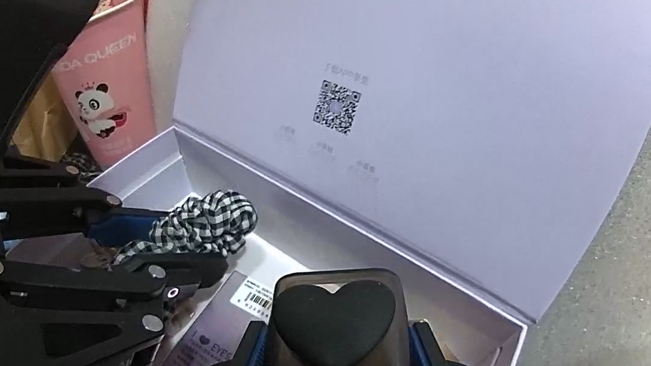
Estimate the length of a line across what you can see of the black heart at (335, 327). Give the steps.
Real size ≈ 3.2 cm
Edges: (277, 332), (390, 324)
Size in the image = √((390 − 277)² + (332 − 324)²) = 113 px
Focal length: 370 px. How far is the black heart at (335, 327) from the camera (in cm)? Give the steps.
Depth = focal length × real size / size in the image = 370 × 3.2 / 113 = 10.5 cm
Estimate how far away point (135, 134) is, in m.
0.24
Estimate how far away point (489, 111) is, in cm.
11.7
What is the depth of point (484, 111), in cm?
11.8
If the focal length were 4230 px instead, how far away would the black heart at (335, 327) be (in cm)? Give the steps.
Depth = focal length × real size / size in the image = 4230 × 3.2 / 113 = 119.8 cm
